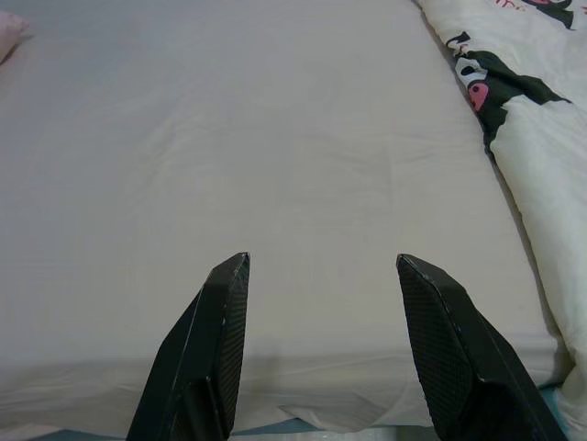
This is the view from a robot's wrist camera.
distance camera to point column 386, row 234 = 0.382 meters
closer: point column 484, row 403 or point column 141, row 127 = Point column 484, row 403
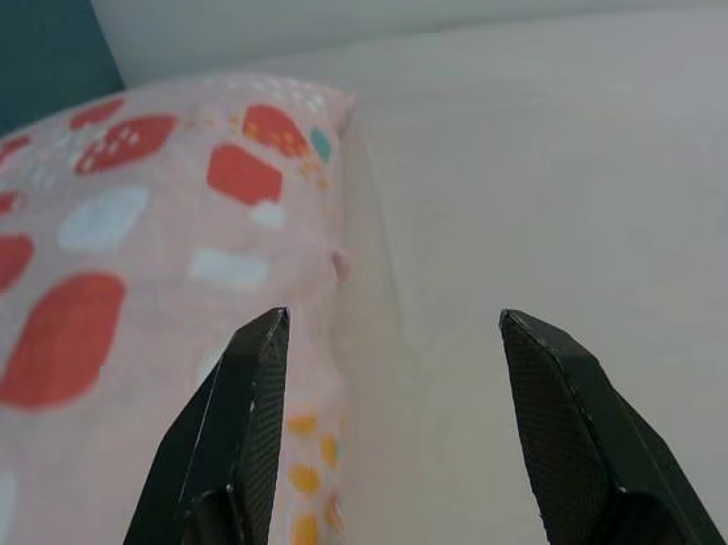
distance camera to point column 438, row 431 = 0.289 meters
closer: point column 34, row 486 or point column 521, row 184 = Point column 34, row 486
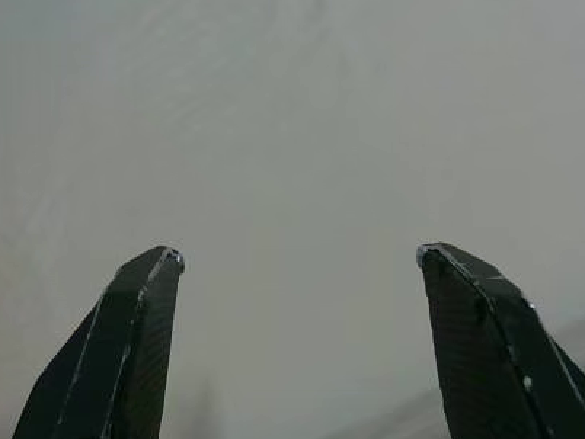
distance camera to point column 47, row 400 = 0.070 meters
